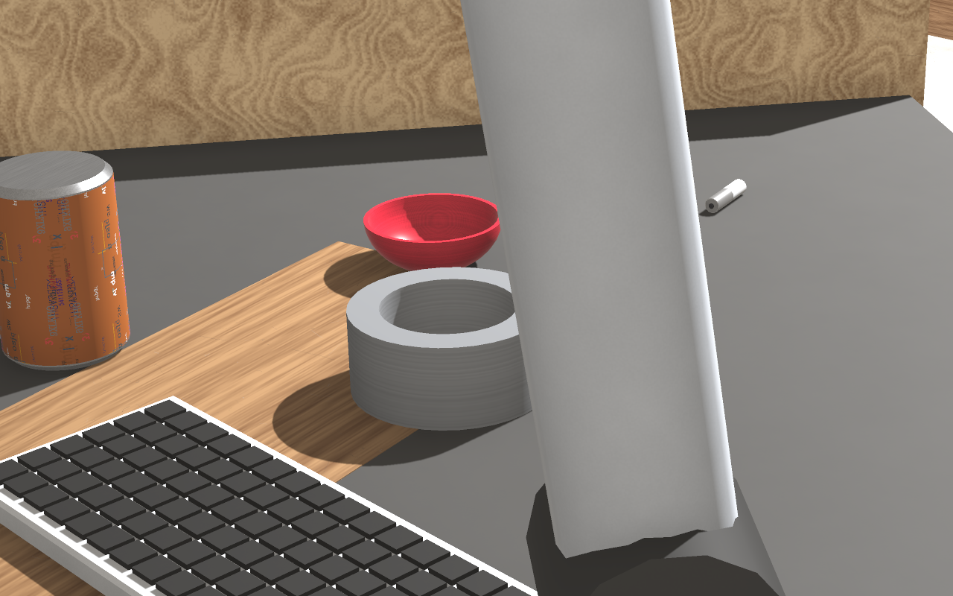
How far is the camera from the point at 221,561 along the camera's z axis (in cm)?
89.5

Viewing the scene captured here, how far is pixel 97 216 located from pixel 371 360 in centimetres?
18.3

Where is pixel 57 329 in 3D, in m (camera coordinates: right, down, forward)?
(-0.237, 0.018, 1.115)

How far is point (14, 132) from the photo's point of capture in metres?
1.481

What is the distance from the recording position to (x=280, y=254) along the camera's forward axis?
1.288m

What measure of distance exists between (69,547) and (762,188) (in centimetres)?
63.3

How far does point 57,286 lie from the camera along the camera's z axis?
3.627 feet

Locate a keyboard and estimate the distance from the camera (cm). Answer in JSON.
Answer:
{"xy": [217, 518], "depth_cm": 93.8}

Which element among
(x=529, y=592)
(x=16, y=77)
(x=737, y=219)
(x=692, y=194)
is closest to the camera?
(x=692, y=194)

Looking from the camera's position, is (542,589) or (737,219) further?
(737,219)

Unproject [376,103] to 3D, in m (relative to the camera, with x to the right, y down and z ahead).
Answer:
(-0.077, -0.149, 1.510)

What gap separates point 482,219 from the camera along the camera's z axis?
127.9 cm

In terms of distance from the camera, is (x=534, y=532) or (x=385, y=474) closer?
(x=534, y=532)

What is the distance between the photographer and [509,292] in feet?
3.591

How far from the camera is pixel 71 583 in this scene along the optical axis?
2.996 feet

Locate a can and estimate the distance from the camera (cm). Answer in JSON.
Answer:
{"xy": [60, 261], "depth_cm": 110.1}

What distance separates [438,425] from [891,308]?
0.306 metres

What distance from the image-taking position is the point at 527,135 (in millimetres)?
551

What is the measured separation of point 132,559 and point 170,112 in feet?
2.135
